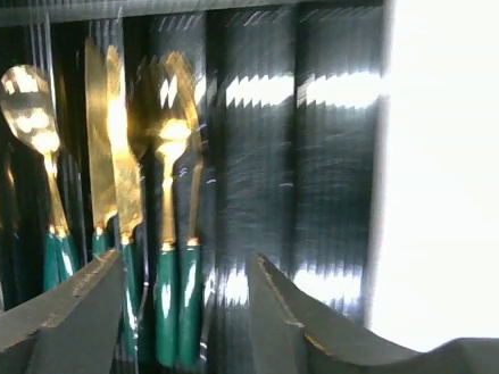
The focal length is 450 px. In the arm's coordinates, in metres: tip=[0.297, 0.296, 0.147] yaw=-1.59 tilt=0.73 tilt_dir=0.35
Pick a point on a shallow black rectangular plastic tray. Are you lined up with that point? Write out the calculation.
Shallow black rectangular plastic tray: pixel (271, 15)
Going straight down, the gripper lands at: (255, 200)
Gap right in the image ≈ 0.007 m
Gap up in the image ≈ 0.102 m
Image right, in the arm's axes = (cos(yaw), sin(yaw)) = (cos(-1.59), sin(-1.59)) = (-0.019, -1.000)
Image up, in the arm's axes = (-sin(yaw), cos(yaw)) = (1.000, -0.019)
Move = gap right · image right + gap up · image up = 0.007 · (-0.019, -1.000) + 0.102 · (1.000, -0.019) = (0.102, -0.009) m
Goal = tip + move = (0.297, 0.296) + (0.102, -0.009) = (0.399, 0.287) m
Distance to move = √(0.102² + (-0.009)²) = 0.102 m
Lined up (within 0.02 m)? 0.102 ≥ 0.02, so no
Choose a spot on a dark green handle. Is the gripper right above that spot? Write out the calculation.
Dark green handle: pixel (192, 277)
Going straight down, the gripper lands at: (255, 200)
Gap right in the image ≈ -0.035 m
Gap up in the image ≈ -0.049 m
Image right, in the arm's axes = (cos(yaw), sin(yaw)) = (cos(-1.59), sin(-1.59)) = (-0.019, -1.000)
Image up, in the arm's axes = (-sin(yaw), cos(yaw)) = (1.000, -0.019)
Move = gap right · image right + gap up · image up = -0.035 · (-0.019, -1.000) + (-0.049) · (1.000, -0.019) = (-0.048, 0.036) m
Goal = tip + move = (0.297, 0.296) + (-0.048, 0.036) = (0.249, 0.332) m
Distance to move = √((-0.048)² + 0.036²) = 0.060 m
Lined up (within 0.02 m)? 0.060 ≥ 0.02, so no
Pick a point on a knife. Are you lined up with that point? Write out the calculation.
Knife: pixel (126, 169)
Going straight down, the gripper lands at: (255, 200)
Gap right in the image ≈ -0.077 m
Gap up in the image ≈ 0.017 m
Image right, in the arm's axes = (cos(yaw), sin(yaw)) = (cos(-1.59), sin(-1.59)) = (-0.019, -1.000)
Image up, in the arm's axes = (-sin(yaw), cos(yaw)) = (1.000, -0.019)
Move = gap right · image right + gap up · image up = -0.077 · (-0.019, -1.000) + 0.017 · (1.000, -0.019) = (0.018, 0.077) m
Goal = tip + move = (0.297, 0.296) + (0.018, 0.077) = (0.315, 0.373) m
Distance to move = √(0.018² + 0.077²) = 0.079 m
Lined up (within 0.02 m)? 0.079 ≥ 0.02, so no
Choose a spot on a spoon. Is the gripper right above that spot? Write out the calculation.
Spoon: pixel (25, 96)
Going straight down, the gripper lands at: (255, 200)
Gap right in the image ≈ -0.128 m
Gap up in the image ≈ 0.061 m
Image right, in the arm's axes = (cos(yaw), sin(yaw)) = (cos(-1.59), sin(-1.59)) = (-0.019, -1.000)
Image up, in the arm's axes = (-sin(yaw), cos(yaw)) = (1.000, -0.019)
Move = gap right · image right + gap up · image up = -0.128 · (-0.019, -1.000) + 0.061 · (1.000, -0.019) = (0.063, 0.127) m
Goal = tip + move = (0.297, 0.296) + (0.063, 0.127) = (0.360, 0.423) m
Distance to move = √(0.063² + 0.127²) = 0.142 m
Lined up (within 0.02 m)? 0.142 ≥ 0.02, so no
